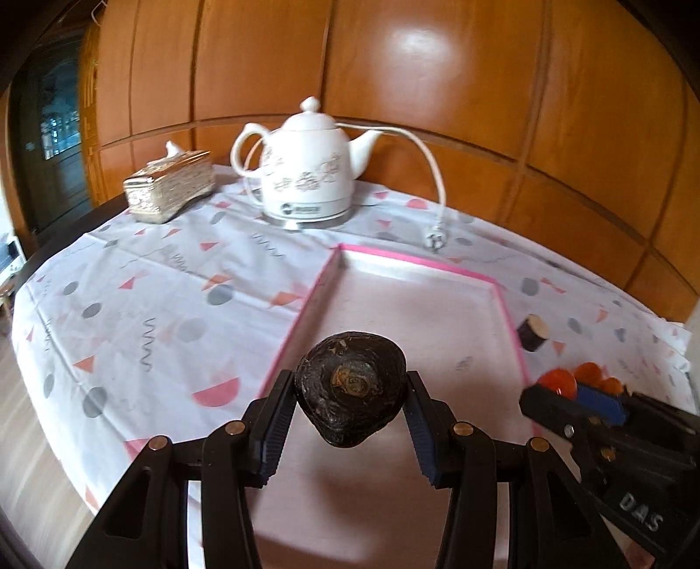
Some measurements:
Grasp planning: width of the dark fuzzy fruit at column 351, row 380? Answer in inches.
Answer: I'd say 1.8 in.
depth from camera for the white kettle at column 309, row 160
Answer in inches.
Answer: Depth: 12.7 in.
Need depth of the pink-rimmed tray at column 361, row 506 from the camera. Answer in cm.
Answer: Maybe 12.7 cm.
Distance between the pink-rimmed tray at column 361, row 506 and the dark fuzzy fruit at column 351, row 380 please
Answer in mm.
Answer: Best guess: 95 mm.
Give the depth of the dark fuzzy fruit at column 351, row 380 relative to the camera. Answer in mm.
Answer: Somewhere near 102 mm.
